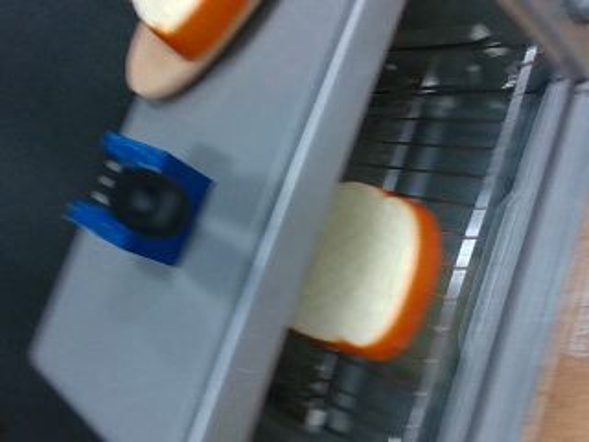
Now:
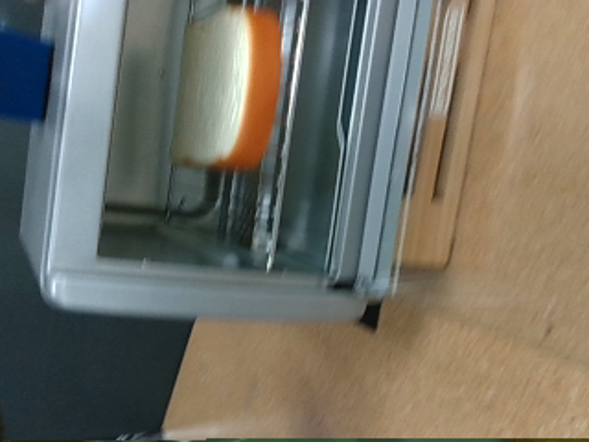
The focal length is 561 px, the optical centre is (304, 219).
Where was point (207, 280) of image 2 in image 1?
out of view
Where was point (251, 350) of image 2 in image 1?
out of view
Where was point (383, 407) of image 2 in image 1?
out of view
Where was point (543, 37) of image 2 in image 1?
out of view
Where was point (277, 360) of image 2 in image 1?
out of view
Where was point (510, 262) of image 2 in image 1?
out of view
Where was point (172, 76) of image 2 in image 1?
hidden
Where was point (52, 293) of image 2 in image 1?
out of view
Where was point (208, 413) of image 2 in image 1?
out of view
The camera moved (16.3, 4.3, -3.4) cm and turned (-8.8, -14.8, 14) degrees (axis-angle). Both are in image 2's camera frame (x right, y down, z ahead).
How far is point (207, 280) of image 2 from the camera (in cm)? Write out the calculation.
In image 1: out of view, so can't triangulate
Depth ≈ 30.9 cm
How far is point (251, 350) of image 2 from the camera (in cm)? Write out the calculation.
In image 1: out of view, so can't triangulate
Depth ≈ 63.5 cm
